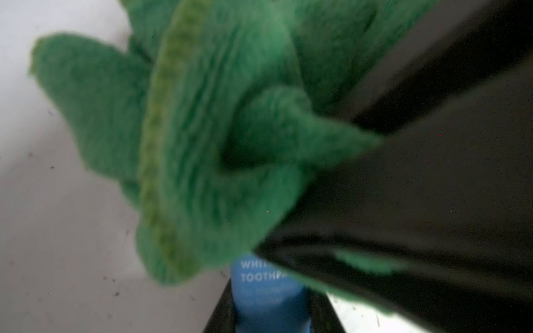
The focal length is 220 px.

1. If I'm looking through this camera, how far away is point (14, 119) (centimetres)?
9.4 cm
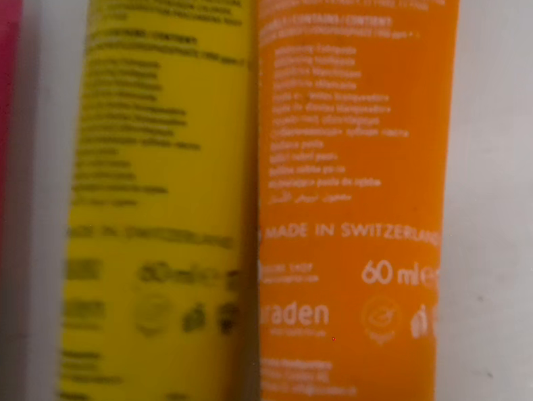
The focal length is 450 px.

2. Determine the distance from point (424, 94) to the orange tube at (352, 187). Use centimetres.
2.2 cm
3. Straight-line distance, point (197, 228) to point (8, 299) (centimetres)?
5.4 cm
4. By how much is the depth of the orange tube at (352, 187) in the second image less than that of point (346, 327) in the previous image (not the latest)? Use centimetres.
2.2 cm
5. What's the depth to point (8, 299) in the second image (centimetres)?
11.5 cm
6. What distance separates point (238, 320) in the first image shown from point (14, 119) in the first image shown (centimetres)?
12.3 cm
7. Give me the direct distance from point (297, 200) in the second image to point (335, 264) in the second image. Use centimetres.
1.2 cm
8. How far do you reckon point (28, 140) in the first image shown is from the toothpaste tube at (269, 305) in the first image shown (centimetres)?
12.0 cm
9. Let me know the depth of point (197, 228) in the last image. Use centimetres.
9.1 cm
